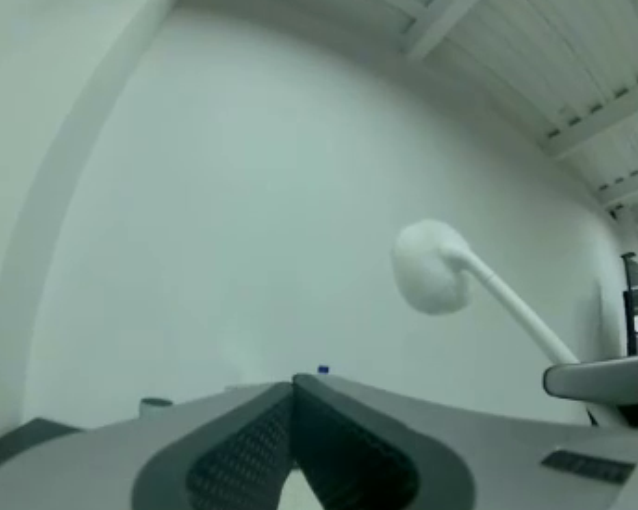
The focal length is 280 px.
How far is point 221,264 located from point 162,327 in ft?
0.839

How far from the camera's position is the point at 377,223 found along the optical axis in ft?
3.651

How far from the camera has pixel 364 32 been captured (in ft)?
4.854

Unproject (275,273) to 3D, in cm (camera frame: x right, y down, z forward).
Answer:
(-14.0, 6.1, 89.2)

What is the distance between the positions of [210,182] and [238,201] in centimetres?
11.3

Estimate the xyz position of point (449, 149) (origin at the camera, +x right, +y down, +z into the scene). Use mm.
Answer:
(758, -599, 1474)

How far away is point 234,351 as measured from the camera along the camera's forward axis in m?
0.787

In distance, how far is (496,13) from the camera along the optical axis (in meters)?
1.334

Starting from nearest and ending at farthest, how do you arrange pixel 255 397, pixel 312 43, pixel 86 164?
pixel 255 397, pixel 86 164, pixel 312 43

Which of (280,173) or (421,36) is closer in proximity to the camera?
(280,173)

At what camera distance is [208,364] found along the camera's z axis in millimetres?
748

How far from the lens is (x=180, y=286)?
0.762m

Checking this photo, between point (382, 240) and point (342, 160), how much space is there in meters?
0.369

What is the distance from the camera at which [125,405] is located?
2.054 feet

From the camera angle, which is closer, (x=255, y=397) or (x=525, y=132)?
(x=255, y=397)

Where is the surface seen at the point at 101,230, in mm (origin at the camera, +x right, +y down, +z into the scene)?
(-642, -65, 690)

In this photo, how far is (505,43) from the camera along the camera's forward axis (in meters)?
1.521

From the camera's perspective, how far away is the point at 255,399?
9.1cm

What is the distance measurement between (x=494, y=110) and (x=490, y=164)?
0.743 meters

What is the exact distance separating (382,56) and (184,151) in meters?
1.367

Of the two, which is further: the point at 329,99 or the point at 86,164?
the point at 329,99

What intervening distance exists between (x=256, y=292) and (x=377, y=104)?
1114mm

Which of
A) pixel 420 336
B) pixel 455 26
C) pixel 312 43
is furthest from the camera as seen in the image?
pixel 455 26
